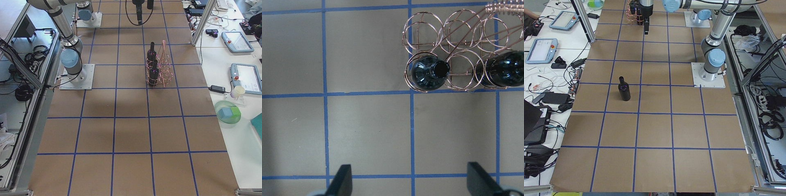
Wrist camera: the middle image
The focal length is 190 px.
Does the hand have to go higher or lower in its camera image to point at the basket at x=503, y=7?
A: down
B: up
=> B
Along the gripper's axis, how far is the basket at x=503, y=7 ahead of the jaws?
A: 0.13m
B: 0.01m
C: 0.06m
D: 0.03m
=> C
Find the left/right offset of the basket at x=503, y=7 relative to the tips of the gripper.
A: 0.11m right
B: 0.11m left
=> A
